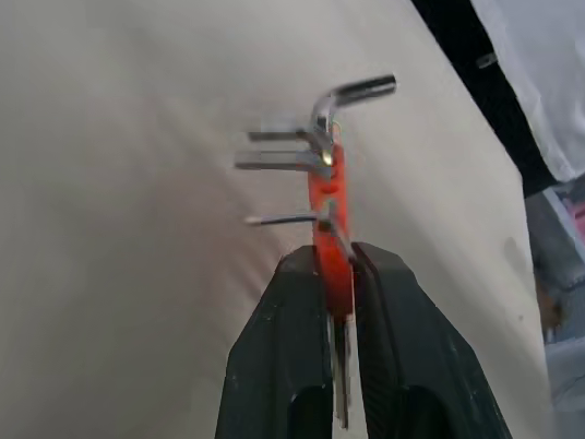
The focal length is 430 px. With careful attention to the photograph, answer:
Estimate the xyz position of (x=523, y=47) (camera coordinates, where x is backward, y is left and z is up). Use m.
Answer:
(-0.631, -0.342, 0.255)

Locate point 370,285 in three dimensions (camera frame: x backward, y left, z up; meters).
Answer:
(-0.077, -0.014, -0.012)

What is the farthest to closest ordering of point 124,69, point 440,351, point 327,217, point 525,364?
point 525,364 → point 124,69 → point 327,217 → point 440,351

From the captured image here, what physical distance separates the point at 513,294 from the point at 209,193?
251 millimetres

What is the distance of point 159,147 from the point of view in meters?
0.112

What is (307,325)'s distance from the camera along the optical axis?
0.219 ft

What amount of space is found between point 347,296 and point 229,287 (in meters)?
0.034

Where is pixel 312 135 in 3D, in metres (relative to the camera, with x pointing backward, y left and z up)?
(-0.095, -0.005, 0.018)

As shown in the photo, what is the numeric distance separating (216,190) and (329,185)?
3.8 centimetres

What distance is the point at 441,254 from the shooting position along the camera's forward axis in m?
0.219

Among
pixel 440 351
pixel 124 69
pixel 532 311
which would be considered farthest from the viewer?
pixel 532 311

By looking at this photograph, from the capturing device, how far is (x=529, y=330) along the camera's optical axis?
0.286m

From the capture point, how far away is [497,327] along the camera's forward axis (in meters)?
0.236

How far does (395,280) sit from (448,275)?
0.488ft

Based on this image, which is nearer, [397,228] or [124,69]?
[124,69]

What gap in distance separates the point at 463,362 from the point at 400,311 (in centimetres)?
1.2

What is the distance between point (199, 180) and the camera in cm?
11.6

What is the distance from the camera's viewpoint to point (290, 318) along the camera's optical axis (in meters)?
0.068

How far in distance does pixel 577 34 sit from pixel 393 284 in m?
0.727

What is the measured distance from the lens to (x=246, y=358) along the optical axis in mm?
65

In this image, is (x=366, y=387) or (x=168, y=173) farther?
(x=168, y=173)

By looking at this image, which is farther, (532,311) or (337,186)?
(532,311)

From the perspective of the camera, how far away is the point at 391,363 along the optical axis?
0.063 meters
